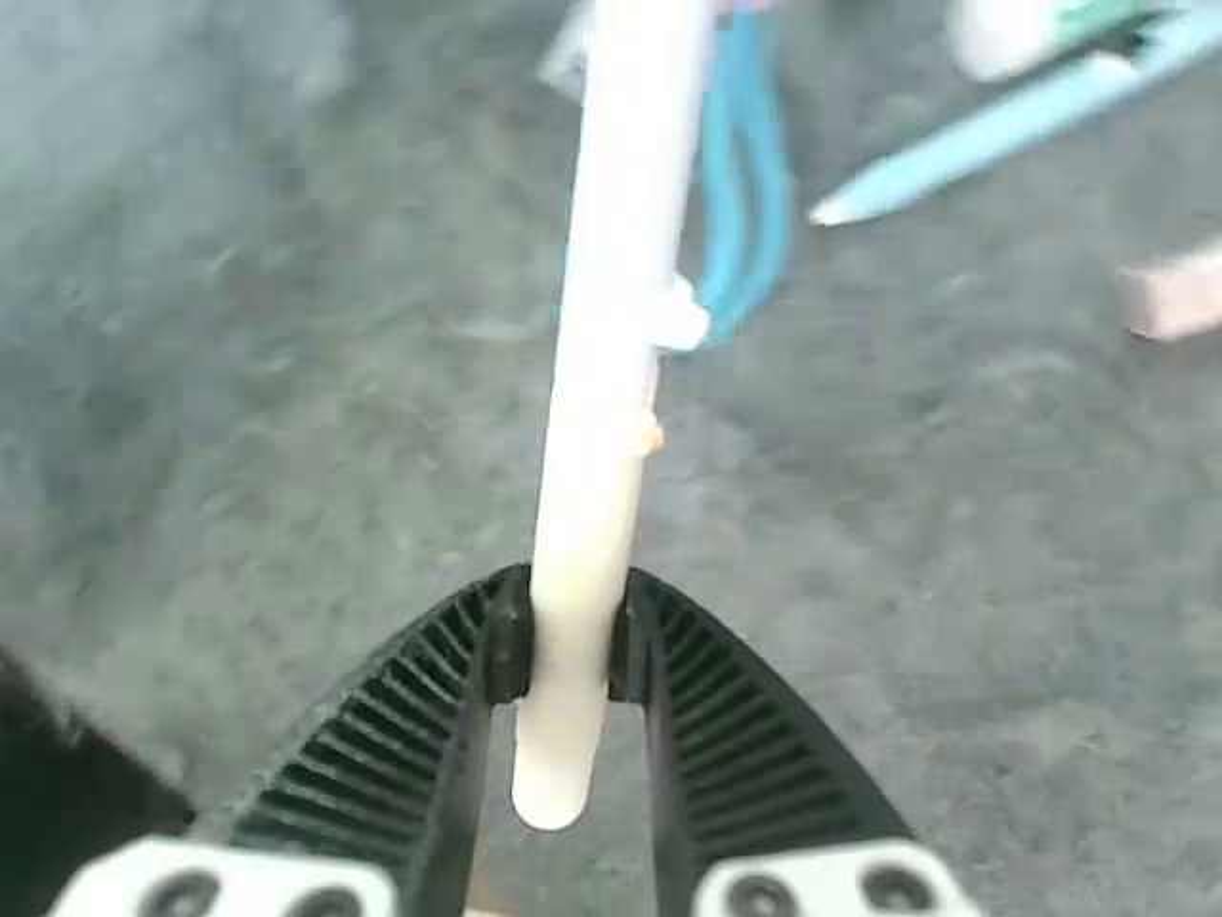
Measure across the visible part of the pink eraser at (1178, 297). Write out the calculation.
True span ≈ 2.0 cm
Edges: (1165, 259), (1191, 335)
Apparent span = √((1191 - 1165)² + (335 - 259)²) = 80 px
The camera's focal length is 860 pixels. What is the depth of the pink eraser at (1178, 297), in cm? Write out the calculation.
Distance = focal length · true span / apparent span = 860 · 2.0 / 80 = 21.5 cm
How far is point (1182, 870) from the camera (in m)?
0.273
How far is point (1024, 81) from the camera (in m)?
0.202
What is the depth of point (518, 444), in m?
0.224
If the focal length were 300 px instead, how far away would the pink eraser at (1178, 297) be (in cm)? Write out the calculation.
Distance = focal length · true span / apparent span = 300 · 2.0 / 80 = 7.5 cm
